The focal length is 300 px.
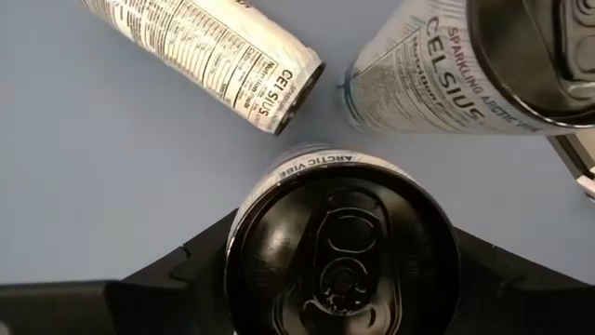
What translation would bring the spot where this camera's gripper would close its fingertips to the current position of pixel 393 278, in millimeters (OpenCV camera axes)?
(13, 8, -35)

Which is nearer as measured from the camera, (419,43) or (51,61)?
(419,43)

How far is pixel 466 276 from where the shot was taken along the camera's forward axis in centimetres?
7.2

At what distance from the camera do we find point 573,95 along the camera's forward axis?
65 mm

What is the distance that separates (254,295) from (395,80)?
0.266 feet

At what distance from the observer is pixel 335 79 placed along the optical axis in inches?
8.41

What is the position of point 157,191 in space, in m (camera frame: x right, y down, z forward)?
(-0.104, 0.015, 0.219)

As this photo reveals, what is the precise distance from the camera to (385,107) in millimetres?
124

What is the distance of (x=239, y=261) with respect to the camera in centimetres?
7.4

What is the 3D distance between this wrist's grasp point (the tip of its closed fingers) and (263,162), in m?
0.12

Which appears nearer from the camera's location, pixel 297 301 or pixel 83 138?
pixel 297 301

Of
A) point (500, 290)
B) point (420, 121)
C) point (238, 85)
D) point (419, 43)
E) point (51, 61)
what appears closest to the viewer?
point (500, 290)

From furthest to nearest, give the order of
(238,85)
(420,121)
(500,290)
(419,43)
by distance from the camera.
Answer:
(238,85) > (420,121) > (419,43) > (500,290)

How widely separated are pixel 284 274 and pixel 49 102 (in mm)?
232

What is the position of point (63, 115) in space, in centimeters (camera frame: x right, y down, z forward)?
(-16.8, -3.9, 21.1)

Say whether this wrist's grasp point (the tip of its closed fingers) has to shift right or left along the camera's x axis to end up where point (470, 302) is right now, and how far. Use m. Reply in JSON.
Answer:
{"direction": "right", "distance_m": 0.030}

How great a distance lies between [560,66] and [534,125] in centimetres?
1.3

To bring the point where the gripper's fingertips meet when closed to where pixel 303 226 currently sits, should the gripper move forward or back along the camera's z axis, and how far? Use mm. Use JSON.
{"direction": "back", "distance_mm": 36}

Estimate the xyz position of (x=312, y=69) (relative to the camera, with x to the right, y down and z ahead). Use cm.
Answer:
(0.7, -5.4, 16.1)

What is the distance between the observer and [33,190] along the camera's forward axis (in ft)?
0.71

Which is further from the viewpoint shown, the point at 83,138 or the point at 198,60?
the point at 83,138

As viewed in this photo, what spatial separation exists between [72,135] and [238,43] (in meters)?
0.15

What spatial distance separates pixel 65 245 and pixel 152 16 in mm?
180

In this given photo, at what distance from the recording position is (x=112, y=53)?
208mm

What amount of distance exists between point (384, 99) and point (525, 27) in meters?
0.06

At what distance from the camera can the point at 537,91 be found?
0.07 meters

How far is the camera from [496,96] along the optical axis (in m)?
0.07
